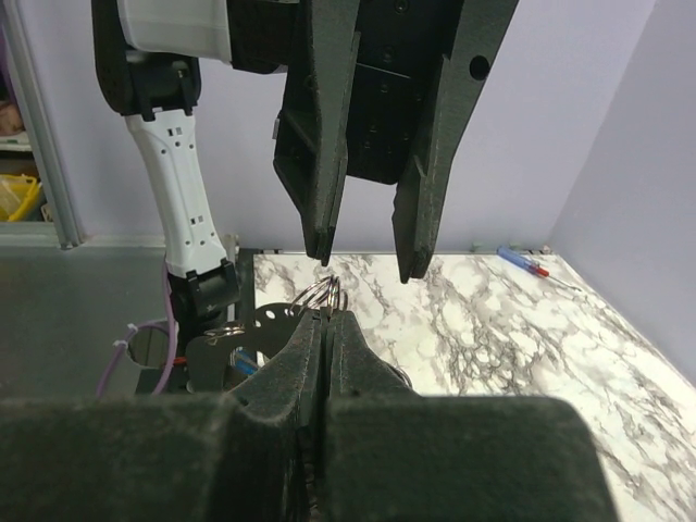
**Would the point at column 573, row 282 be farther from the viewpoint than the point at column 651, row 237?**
yes

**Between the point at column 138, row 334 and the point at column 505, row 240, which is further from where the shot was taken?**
the point at column 505, row 240

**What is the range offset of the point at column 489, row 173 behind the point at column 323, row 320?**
approx. 77.6 cm

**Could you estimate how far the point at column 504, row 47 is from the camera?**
approx. 75.5 cm

